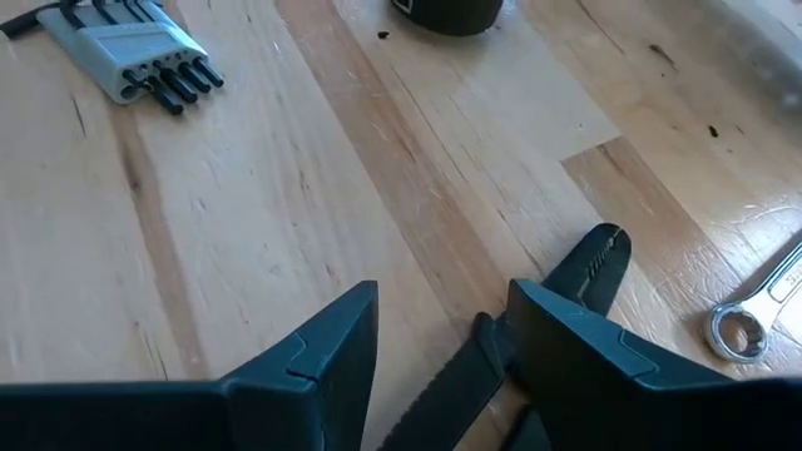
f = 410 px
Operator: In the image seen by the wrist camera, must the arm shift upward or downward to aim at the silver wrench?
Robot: down
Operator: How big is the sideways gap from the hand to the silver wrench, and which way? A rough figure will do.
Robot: 5 inches right
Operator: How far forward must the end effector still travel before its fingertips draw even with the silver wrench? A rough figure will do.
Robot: 2 inches
